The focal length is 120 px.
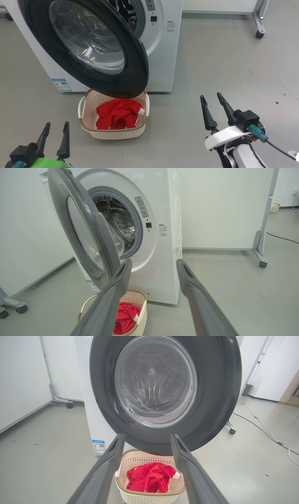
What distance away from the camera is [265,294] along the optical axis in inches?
23.46

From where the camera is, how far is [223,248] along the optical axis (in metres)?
1.024

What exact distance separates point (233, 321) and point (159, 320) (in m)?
0.345

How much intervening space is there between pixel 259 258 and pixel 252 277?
8.41 inches

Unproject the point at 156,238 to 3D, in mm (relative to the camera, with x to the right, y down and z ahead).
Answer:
(34, -52, 461)

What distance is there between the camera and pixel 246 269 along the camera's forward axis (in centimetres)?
80.5

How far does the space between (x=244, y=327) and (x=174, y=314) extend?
1.016ft

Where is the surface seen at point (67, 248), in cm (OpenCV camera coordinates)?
(-74.0, -2.6, 106.0)

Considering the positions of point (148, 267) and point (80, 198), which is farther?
point (148, 267)

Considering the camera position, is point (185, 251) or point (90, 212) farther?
point (185, 251)

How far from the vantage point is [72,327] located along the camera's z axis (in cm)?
60.4

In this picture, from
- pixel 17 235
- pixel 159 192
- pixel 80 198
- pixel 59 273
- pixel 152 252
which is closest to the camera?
pixel 80 198

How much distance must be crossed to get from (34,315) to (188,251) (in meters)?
1.338

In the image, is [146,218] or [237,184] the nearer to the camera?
[146,218]

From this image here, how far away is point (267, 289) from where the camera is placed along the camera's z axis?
62.3 centimetres

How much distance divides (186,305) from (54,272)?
4.437ft

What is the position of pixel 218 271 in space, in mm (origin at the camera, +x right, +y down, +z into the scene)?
(526, 150, 835)

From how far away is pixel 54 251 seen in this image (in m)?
0.962

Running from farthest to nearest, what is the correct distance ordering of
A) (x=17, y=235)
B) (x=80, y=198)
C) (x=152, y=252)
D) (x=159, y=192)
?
(x=17, y=235) > (x=152, y=252) > (x=159, y=192) > (x=80, y=198)

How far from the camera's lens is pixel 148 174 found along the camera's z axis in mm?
354

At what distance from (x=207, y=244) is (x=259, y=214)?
424 millimetres

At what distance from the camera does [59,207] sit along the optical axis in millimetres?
436

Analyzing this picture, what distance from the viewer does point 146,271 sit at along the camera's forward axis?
559mm
